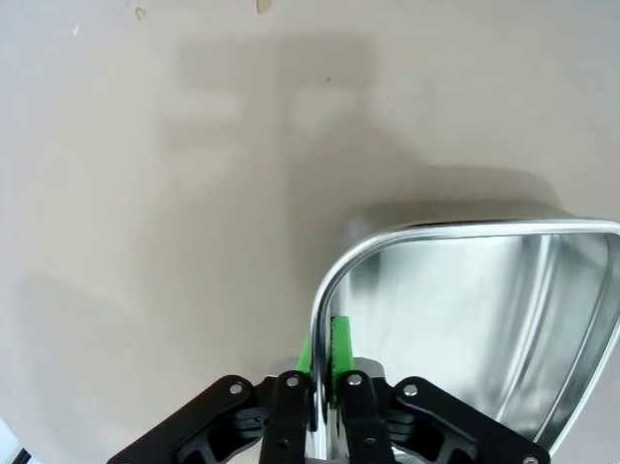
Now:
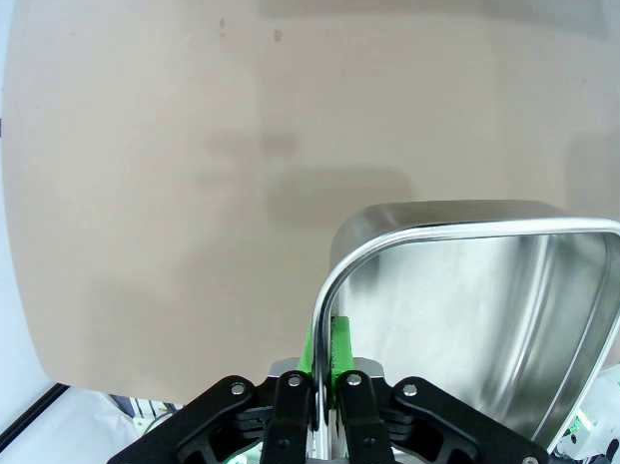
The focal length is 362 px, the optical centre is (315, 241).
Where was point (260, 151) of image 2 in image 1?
[246, 268]
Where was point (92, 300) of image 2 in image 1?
[57, 423]
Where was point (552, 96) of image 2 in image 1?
out of view
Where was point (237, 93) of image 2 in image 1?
[181, 145]
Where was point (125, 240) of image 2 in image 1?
[68, 375]
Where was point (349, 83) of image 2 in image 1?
[442, 114]
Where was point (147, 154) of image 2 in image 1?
[54, 263]
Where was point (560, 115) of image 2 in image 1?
out of view
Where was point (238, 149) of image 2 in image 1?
[202, 264]
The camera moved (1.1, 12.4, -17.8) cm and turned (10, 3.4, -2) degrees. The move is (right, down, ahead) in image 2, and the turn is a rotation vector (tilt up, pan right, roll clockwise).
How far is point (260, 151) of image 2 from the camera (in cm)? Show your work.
In image 1: (246, 268)
Lens distortion: small
With the camera's turn undone = (246, 268) rotated by (-10, -3.4, 2) degrees = (219, 331)
Parallax in y = 331 − 151 = 180 px
Pixels from centre = 331 − 241 = 90 px
Depth = (focal length × move down − pixels from centre × move ahead) / parallax = (362 × 12.4 − 90 × (-17.8)) / 180 = (4488.8 − (-1602)) / 180 = 6090.8 / 180 = 33.8 cm
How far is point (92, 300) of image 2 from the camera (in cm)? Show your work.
In image 1: (57, 423)
Lens distortion: too large to triangulate
Depth ≈ 36.9 cm
